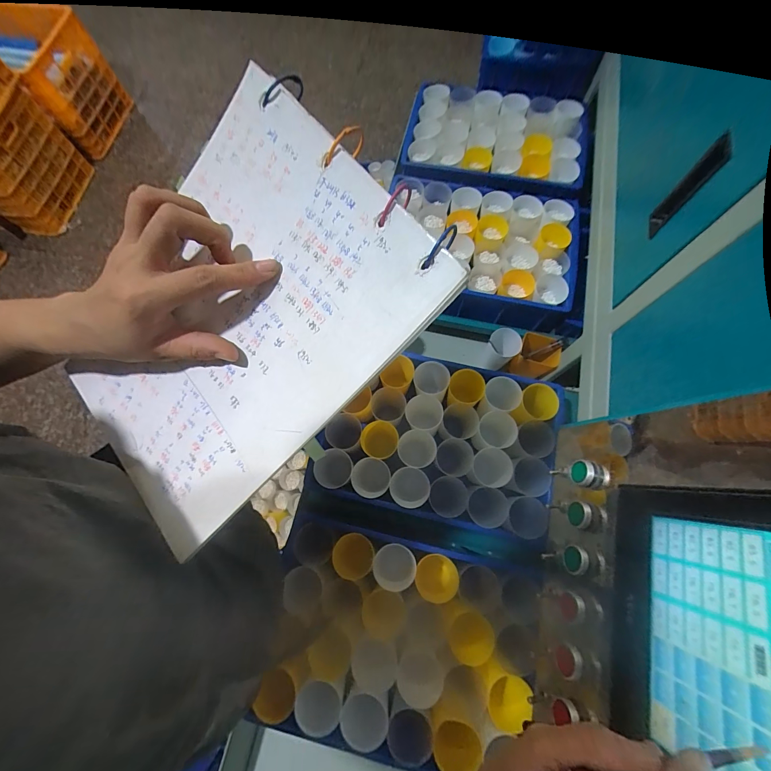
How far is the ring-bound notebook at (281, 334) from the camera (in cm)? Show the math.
Edges: (451, 236), (168, 545)
Actual size ≈ 29.2 cm
Size in pixels = √((451 − 168)² + (545 − 236)²) = 419 px
Focal length ≈ 330 px
Distance = focal length × actual size / size in pixels = 330 × 29.2 / 419 = 23.0 cm
